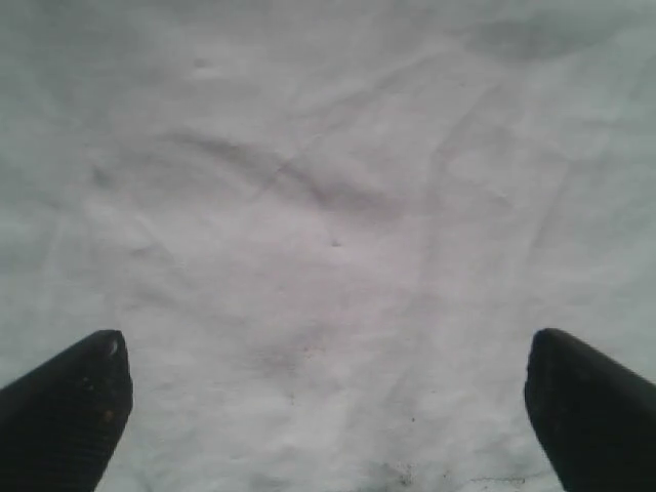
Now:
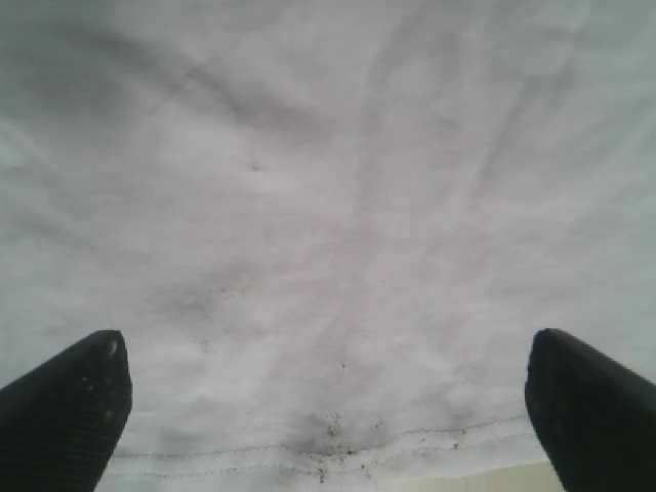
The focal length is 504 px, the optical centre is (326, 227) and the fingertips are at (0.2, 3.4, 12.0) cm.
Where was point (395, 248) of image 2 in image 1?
[457, 311]
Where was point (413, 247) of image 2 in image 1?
[473, 310]
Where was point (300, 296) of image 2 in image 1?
[373, 354]
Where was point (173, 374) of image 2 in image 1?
[263, 424]
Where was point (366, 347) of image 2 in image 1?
[433, 401]
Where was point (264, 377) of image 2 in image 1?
[342, 428]
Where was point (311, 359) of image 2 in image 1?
[383, 411]
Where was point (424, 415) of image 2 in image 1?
[486, 464]
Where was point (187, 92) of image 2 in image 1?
[278, 184]
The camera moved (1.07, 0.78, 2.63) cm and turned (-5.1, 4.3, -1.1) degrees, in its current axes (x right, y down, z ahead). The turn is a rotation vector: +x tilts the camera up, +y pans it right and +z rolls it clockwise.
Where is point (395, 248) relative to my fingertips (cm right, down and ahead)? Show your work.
Match in image 1: (457, 311)
Lens distortion: small
Corrected for the turn = (457, 311) rotated by (5.1, -4.3, 1.1) degrees = (415, 267)
Parallax in x = 415 − 395 = 20 px
Pixels from centre = 415 − 326 = 89 px
Depth = (focal length × move right − pixels from centre × move ahead) / parallax = (504 × 1.07 − 89 × 2.63) / 20 = (539.28 − 234.07) / 20 = 305.21 / 20 = 15.3 cm
Right of the camera = (x − centre x) × depth / focal length = (395 − 326) × 15.3 / 504 = 2.1 cm
Down from the camera = (y − centre y) × depth / focal length = (248 − 227) × 15.3 / 504 = 0.6 cm
Offset = (right, down, depth) − fingertips = (2.1, 0.6, 15.3) − (0.2, 3.4, 12.0) = (1.9, -2.8, 3.3) cm
Is that point where the fingertips would close? no
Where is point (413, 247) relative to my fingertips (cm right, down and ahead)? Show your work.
Match in image 1: (473, 310)
Lens distortion: small
Corrected for the turn = (473, 310) rotated by (5.1, -4.3, 1.1) degrees = (430, 266)
Parallax in y = 266 − 247 = 19 px
Pixels from centre = 266 − 227 = 39 px
Depth = (focal length × move down − pixels from centre × move ahead) / parallax = (504 × 0.78 − 39 × 2.63) / 19 = (393.12 − 102.57) / 19 = 290.55 / 19 = 15.3 cm
Right of the camera = (x − centre x) × depth / focal length = (413 − 326) × 15.3 / 504 = 2.6 cm
Down from the camera = (y − centre y) × depth / focal length = (247 − 227) × 15.3 / 504 = 0.6 cm
Offset = (right, down, depth) − fingertips = (2.6, 0.6, 15.3) − (0.2, 3.4, 12.0) = (2.4, -2.8, 3.3) cm
Is that point where the fingertips would close? no
